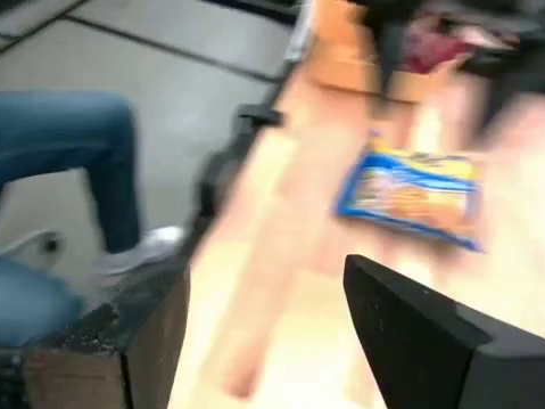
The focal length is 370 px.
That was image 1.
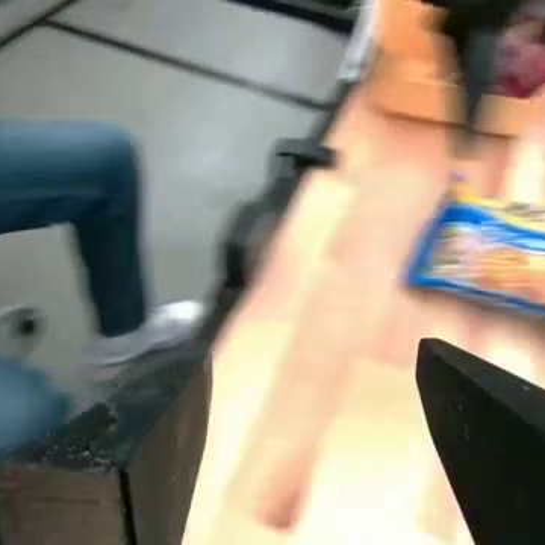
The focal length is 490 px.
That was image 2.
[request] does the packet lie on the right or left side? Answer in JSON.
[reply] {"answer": "right"}
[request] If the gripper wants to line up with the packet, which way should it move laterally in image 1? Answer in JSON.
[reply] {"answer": "right"}
